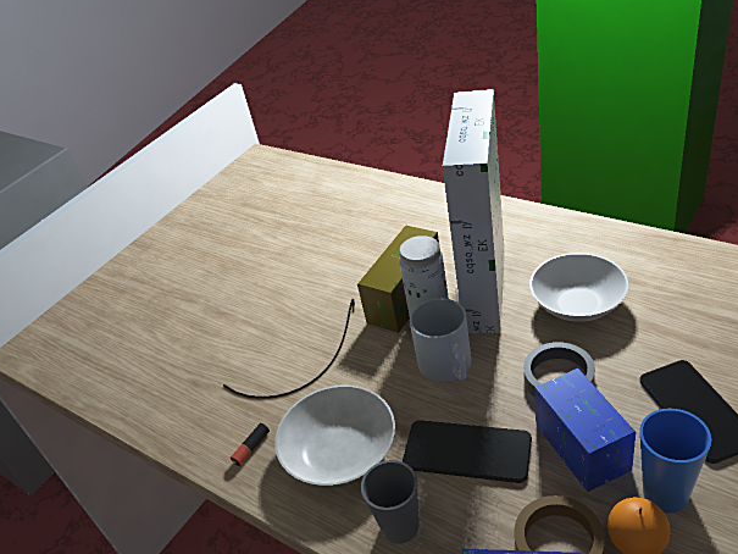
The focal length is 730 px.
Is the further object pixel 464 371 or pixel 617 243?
pixel 617 243

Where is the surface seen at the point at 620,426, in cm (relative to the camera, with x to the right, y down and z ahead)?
(29.4, 17.5, 85.8)

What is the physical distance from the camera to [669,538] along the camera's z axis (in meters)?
0.793

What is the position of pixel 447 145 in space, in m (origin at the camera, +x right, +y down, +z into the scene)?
(0.103, -0.173, 0.966)

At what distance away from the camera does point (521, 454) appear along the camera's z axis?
3.065 feet

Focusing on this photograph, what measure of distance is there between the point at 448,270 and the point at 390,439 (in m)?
0.384

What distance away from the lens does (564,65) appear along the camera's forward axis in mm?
2036

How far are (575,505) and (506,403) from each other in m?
0.190

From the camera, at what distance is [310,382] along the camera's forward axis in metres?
1.097

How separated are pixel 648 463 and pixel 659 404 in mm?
176

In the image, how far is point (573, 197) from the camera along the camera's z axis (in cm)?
229.9

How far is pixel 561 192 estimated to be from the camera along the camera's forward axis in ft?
7.591

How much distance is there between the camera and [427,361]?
1.042m

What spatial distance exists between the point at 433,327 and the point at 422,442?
18.8 centimetres

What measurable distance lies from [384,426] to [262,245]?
528 mm

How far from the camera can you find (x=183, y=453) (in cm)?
104.1

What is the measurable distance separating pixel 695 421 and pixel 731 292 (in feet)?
1.194

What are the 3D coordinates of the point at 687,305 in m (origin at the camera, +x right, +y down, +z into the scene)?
(0.471, 0.043, 1.089)

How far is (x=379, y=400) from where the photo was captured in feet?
3.295
